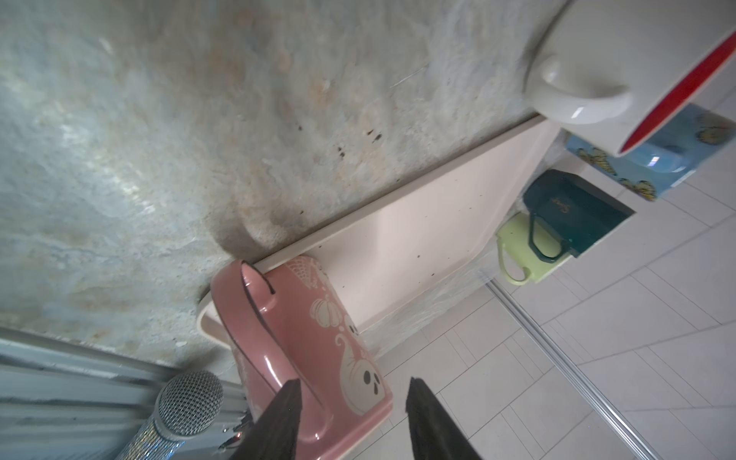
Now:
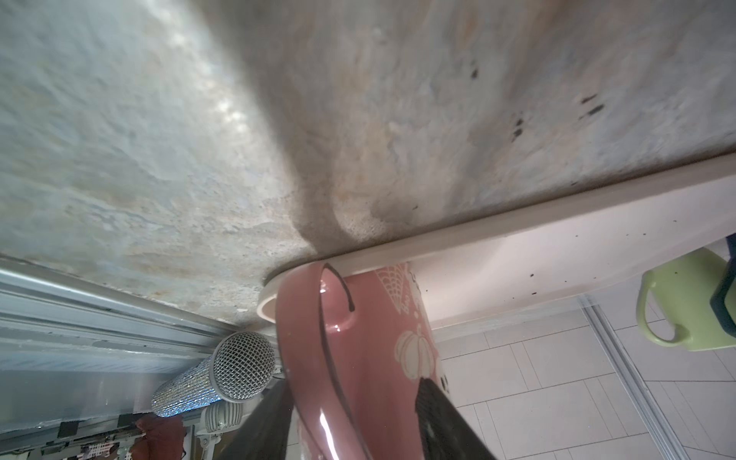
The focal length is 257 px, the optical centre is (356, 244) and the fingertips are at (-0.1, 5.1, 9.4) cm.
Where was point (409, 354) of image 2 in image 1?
[321, 312]
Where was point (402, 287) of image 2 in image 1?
[310, 273]
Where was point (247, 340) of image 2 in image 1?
[188, 379]
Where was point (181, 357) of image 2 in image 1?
[118, 428]
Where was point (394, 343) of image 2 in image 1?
[309, 308]
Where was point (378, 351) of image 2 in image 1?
[298, 315]
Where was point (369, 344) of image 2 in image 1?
[290, 312]
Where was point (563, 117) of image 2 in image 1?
[363, 143]
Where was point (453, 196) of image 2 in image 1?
[324, 199]
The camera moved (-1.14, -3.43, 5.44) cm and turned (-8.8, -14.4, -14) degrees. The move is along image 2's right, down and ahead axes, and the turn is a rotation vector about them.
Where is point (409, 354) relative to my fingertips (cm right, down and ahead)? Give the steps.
Match in image 1: (321, 312)
Lens distortion: small
Corrected for the turn = (321, 312) rotated by (8.8, 14.4, 14) degrees = (375, 269)
Shift in y = 269 - 354 = -85 px
Pixels from centre = 269 - 244 = 25 px
Depth = (focal length * move down - pixels from centre * move ahead) / shift = (257 * (-3.43) - 25 * 5.44) / (-85) = (-881.51 - 136) / (-85) = -1017.51 / (-85) = 12.0 cm
Right of the camera ≈ 2.5 cm
Down from the camera ≈ 4.8 cm
From the fingertips = (right, down, depth) - fingertips = (2.5, 4.8, 12.0) - (-0.1, 5.1, 9.4) = (2.6, -0.3, 2.6) cm
If I closed now, would that point be between the fingertips? no
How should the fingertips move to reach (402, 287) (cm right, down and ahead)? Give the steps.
Match in image 1: (310, 273)
Lens distortion: small
Corrected for the turn = (310, 273) rotated by (8.8, 14.4, 14) degrees = (374, 230)
Shift in y = 230 - 287 = -57 px
Pixels from centre = 230 - 244 = -14 px
Depth = (focal length * move down - pixels from centre * move ahead) / shift = (257 * (-3.43) - (-14) * 5.44) / (-57) = (-881.51 - (-76.16)) / (-57) = -805.35 / (-57) = 14.1 cm
Right of the camera ≈ 2.6 cm
Down from the camera ≈ 2.2 cm
From the fingertips = (right, down, depth) - fingertips = (2.6, 2.2, 14.1) - (-0.1, 5.1, 9.4) = (2.7, -2.9, 4.7) cm
If I closed now, would that point be between the fingertips? no
